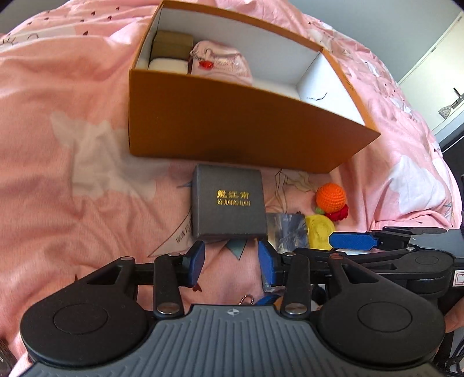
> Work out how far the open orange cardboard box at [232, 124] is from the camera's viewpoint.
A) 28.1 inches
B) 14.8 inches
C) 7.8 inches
C
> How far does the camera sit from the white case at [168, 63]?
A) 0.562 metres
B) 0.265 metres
B
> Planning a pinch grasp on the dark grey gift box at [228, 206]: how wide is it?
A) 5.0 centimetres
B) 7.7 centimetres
B
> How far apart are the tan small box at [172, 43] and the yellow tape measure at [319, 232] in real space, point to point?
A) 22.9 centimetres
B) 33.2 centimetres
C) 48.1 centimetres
B
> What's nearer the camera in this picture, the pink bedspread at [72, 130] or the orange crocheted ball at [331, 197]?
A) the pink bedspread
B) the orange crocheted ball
A
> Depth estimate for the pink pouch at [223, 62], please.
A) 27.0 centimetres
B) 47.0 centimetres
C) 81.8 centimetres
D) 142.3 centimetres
A
